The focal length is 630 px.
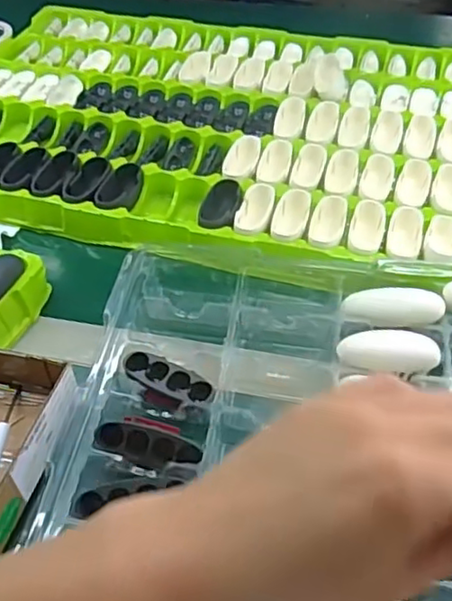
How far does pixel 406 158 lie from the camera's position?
59.9 centimetres

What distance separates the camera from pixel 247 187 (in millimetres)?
566

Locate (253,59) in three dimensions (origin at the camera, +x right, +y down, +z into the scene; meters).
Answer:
(0.030, -0.272, 0.730)

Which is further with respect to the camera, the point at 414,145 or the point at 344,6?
the point at 344,6

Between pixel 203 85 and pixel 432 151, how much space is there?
25.4 centimetres

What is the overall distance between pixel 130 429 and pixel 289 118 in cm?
39.7

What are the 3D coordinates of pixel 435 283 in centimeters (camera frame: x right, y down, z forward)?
(14.7, -1.1, 45.1)

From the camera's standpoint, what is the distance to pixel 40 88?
702 mm

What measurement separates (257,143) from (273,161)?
3.1cm

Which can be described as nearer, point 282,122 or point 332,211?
point 332,211

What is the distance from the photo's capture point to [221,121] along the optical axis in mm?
668

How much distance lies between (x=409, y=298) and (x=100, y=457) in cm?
23.6

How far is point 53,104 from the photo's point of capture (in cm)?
67.0

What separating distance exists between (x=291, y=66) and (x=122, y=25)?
237 millimetres

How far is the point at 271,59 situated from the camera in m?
0.736

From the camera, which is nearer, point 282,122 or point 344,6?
point 282,122

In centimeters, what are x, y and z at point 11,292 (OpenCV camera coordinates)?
(-15.8, -0.6, 45.8)

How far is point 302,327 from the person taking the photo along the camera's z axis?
448 mm

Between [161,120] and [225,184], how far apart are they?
5.44 inches

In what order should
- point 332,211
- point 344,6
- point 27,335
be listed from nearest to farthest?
1. point 27,335
2. point 332,211
3. point 344,6

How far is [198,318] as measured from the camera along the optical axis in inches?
17.76

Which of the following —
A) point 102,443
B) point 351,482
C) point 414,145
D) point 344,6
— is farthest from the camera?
point 344,6

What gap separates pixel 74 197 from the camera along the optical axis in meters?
0.554
